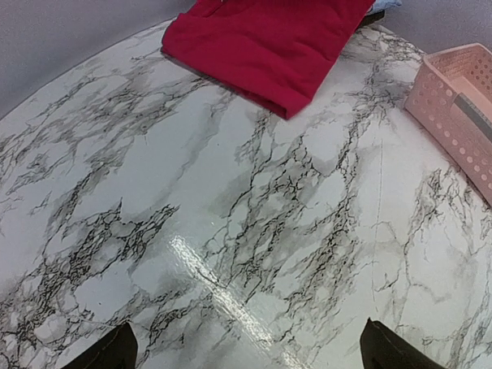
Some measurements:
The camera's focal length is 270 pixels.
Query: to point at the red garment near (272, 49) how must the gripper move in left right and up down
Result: 30 millimetres to the right / 130 millimetres up
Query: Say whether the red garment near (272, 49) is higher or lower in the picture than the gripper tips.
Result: higher
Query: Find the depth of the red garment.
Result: 297 millimetres
